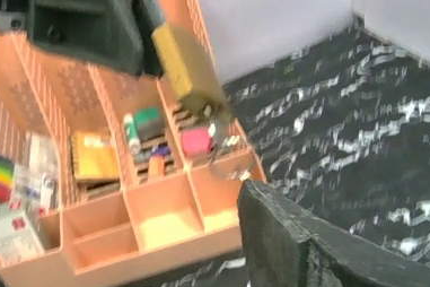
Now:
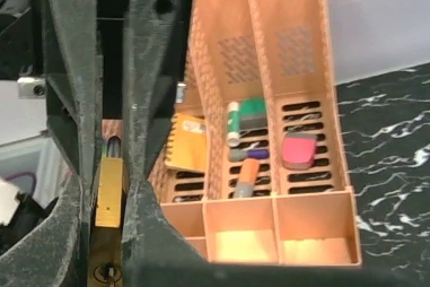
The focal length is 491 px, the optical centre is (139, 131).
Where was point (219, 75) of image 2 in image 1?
[111, 91]
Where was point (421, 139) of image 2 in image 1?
[295, 113]
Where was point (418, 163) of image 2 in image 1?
[297, 131]
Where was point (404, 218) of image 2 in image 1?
[299, 174]
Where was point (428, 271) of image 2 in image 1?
[330, 209]
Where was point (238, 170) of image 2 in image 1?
[145, 170]
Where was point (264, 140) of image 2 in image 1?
[162, 143]
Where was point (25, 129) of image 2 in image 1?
out of view
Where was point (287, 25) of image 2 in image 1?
hidden
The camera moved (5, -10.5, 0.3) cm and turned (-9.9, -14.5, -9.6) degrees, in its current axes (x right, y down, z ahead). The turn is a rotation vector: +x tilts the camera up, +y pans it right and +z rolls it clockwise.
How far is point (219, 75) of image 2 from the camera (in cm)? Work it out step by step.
Match in image 1: (111, 91)
Lens distortion: small
With the camera's turn undone = (111, 91) rotated by (9.9, 14.5, 9.6) degrees = (252, 8)
Disparity in y = 8 − 75 = -67 px
Pixels from centre = 8 − 131 = -123 px
Depth = (focal length × move down − pixels from centre × move ahead) / disparity = (491 × (-10.5) − (-123) × 0.3) / (-67) = (-5155.5 − (-36.9)) / (-67) = -5118.6 / (-67) = 76.4 cm
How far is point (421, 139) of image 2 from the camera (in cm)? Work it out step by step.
Match in image 1: (295, 113)
Lens distortion: small
With the camera's turn undone = (295, 113) rotated by (9.9, 14.5, 9.6) degrees = (460, 61)
Disparity in y = 61 − 139 = -78 px
Pixels from centre = 61 − 131 = -70 px
Depth = (focal length × move down − pixels from centre × move ahead) / disparity = (491 × (-10.5) − (-70) × 0.3) / (-78) = (-5155.5 − (-21)) / (-78) = -5134.5 / (-78) = 65.8 cm
